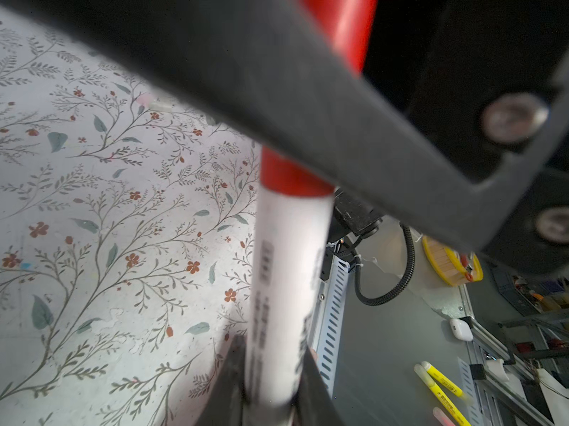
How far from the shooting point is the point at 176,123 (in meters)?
0.427

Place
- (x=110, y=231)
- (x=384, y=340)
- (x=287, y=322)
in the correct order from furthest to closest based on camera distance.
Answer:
1. (x=384, y=340)
2. (x=110, y=231)
3. (x=287, y=322)

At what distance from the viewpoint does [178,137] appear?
41.2cm

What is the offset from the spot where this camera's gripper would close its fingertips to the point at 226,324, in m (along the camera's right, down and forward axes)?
(-0.070, 0.087, 0.217)

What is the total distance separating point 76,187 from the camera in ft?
0.928

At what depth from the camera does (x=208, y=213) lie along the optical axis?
37.4 cm

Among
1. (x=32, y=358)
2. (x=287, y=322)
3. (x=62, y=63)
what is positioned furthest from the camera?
(x=62, y=63)

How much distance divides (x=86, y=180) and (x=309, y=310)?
357mm

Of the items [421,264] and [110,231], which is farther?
[421,264]

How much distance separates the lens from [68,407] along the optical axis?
199mm

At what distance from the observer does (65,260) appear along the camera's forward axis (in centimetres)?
24.4

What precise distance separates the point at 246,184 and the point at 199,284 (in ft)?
0.663

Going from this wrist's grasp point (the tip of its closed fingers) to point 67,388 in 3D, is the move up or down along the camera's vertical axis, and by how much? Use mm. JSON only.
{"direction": "down", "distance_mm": 98}

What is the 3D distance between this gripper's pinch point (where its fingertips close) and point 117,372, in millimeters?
230

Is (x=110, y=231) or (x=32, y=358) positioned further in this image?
(x=110, y=231)

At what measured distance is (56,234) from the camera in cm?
25.0

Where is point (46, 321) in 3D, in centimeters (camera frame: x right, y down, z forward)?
(-22.7, 9.7, 21.5)

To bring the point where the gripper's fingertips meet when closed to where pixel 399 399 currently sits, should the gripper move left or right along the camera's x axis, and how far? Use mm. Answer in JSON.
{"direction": "right", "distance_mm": 196}

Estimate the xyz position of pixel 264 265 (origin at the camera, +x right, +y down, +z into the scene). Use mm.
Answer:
(-5, 11, 52)

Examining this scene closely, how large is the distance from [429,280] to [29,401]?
2.523ft

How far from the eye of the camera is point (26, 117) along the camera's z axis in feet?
0.936

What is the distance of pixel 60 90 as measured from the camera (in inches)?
12.94

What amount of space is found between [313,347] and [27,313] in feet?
1.107

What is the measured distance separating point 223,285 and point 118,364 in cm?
13.6

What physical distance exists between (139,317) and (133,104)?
0.326m

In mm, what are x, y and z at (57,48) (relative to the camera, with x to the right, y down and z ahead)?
(-365, -249, 358)

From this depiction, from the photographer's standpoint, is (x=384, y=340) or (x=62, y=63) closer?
(x=62, y=63)
